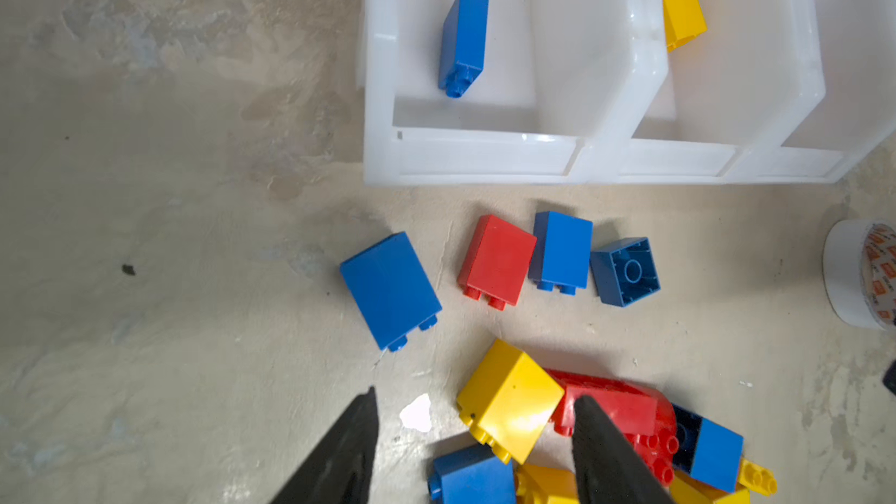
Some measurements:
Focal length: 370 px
The large blue brick near x=389, y=289 is approximately 31mm in width.
Between the small blue brick near x=463, y=42 and the yellow brick near x=681, y=10, the object deeper in the scene is the yellow brick.
